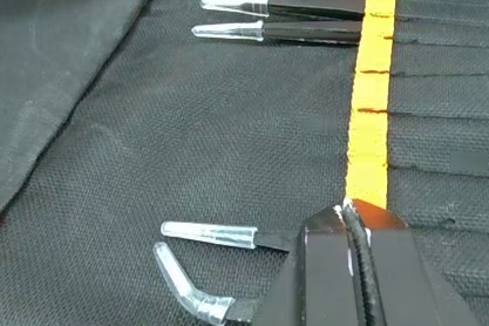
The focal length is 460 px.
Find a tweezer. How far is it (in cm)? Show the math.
Position in the image: (340, 32)
Endpoints: (194, 32), (360, 32)
Apparent size = 360 - 194 = 166 px
Real size ≈ 5.9 cm
Distance from the camera = focal length * real size / apparent size = 460 * 5.9 / 166 = 16.3 cm
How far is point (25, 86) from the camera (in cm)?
14.5
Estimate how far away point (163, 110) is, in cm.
14.2
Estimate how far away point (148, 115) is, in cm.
14.1
